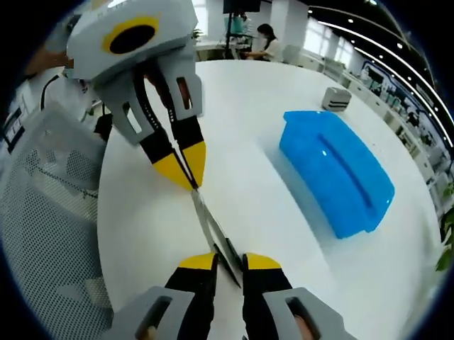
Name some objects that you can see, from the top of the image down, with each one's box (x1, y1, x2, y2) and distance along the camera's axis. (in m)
- small gray box: [322, 87, 352, 112]; 0.270 m
- blue plastic box: [279, 111, 394, 239]; 0.168 m

